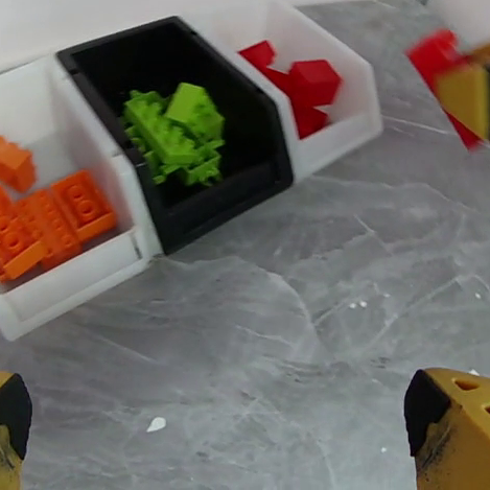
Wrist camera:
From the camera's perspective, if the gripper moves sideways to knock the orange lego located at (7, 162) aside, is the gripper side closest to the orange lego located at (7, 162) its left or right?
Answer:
Left
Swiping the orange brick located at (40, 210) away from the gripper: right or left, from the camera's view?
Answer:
Left
